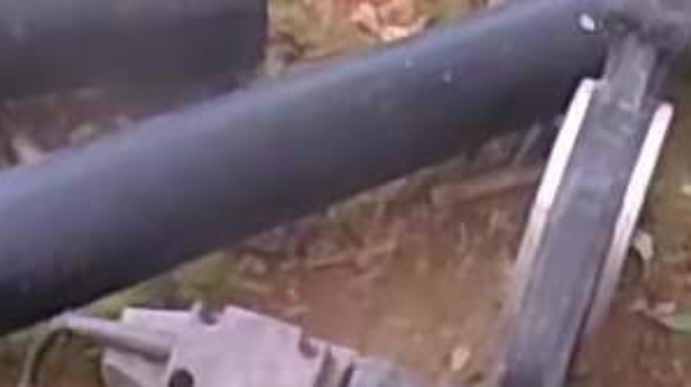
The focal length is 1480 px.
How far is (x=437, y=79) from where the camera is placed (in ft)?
3.121

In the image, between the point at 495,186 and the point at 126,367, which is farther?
the point at 495,186

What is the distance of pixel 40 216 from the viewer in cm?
82.6

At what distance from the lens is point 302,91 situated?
91.2 cm

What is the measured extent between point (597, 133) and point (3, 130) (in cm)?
42.4

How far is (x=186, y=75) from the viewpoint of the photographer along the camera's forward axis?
41.06 inches

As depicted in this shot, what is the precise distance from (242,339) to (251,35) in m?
0.358

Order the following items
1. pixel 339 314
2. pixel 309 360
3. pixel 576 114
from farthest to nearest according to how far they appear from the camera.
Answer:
1. pixel 339 314
2. pixel 576 114
3. pixel 309 360

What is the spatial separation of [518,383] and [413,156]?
27.4 centimetres

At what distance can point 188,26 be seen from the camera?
1.032 meters

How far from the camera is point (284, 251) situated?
975 mm

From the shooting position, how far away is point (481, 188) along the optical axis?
1025 millimetres

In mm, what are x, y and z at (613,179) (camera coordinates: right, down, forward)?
(145, -8, 798)

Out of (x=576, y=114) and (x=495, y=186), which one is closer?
(x=576, y=114)

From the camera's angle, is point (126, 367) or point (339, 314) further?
point (339, 314)

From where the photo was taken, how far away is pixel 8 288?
2.689ft

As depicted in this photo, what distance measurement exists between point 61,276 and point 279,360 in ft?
0.533

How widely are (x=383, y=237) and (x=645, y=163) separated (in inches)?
8.84

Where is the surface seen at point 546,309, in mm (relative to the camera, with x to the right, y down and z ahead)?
(101, 59, 746)

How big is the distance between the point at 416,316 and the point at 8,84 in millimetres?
317

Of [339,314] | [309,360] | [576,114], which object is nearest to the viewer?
[309,360]

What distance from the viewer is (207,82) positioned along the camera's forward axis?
105.0cm

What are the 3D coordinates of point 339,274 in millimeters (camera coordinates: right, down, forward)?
(-4, 53, 967)
